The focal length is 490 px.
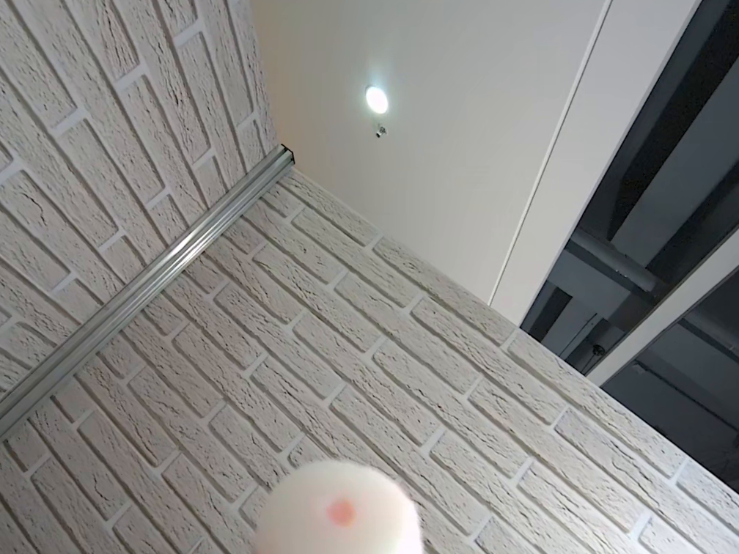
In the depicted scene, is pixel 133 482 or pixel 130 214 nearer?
pixel 133 482

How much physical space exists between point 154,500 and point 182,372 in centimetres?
17.6

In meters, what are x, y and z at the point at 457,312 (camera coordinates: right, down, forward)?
(0.130, 0.054, 0.749)

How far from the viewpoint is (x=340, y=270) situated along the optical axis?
795 mm

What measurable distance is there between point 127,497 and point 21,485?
0.536 ft

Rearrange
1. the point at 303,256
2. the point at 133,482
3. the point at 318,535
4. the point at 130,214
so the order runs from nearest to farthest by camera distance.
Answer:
the point at 318,535 < the point at 133,482 < the point at 130,214 < the point at 303,256

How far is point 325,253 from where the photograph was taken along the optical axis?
2.669 ft

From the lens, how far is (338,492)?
68 mm

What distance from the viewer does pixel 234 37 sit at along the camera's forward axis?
0.703m

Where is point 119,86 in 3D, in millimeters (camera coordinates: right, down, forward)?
(-303, -212, 605)

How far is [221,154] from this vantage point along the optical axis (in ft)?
2.603

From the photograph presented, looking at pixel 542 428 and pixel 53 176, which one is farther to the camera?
pixel 542 428

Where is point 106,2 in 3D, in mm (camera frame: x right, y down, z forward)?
(-284, -273, 549)

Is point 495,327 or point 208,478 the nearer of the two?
point 208,478

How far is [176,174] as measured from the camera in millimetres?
741

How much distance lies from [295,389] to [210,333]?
16.4cm

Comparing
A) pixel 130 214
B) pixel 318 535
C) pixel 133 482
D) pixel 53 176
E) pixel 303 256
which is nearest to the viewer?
pixel 318 535

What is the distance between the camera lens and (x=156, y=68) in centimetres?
63.3

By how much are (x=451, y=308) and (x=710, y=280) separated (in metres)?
1.323

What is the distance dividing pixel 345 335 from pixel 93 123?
0.417 meters

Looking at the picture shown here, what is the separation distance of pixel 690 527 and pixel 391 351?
1.399ft

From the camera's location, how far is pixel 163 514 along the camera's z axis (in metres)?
0.625

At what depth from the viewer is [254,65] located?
0.759m
